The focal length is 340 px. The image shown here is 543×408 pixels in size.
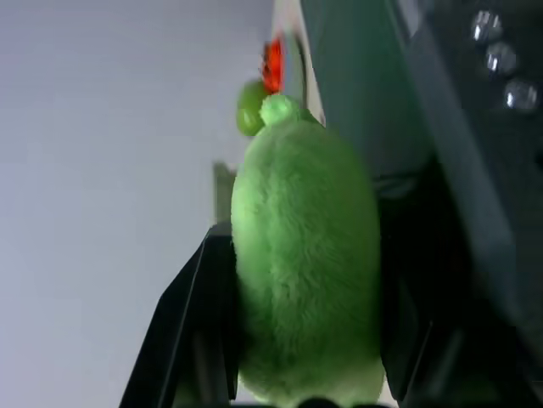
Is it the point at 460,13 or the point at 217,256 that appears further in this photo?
the point at 460,13

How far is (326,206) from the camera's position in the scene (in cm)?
6.4

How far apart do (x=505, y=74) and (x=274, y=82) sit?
43.8 cm

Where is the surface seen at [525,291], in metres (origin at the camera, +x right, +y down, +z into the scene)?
(0.051, 0.017, 0.066)

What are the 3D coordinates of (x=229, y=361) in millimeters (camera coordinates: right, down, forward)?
(-8, 29, 62)

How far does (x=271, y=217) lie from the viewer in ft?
0.205

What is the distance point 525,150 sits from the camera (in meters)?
0.073

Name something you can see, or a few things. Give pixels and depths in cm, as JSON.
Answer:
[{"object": "toy", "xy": [305, 271], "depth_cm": 6.3}]

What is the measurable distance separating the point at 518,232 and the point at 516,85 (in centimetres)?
3.7

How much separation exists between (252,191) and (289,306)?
2.3 cm

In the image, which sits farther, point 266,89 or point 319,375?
point 266,89

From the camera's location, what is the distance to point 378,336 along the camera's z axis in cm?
7.0

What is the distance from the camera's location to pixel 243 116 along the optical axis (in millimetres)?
524

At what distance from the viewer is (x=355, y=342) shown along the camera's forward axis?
68 mm

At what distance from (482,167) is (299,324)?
56 millimetres

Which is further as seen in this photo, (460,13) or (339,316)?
(460,13)

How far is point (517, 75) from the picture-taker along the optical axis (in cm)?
8.0

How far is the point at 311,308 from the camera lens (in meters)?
0.064
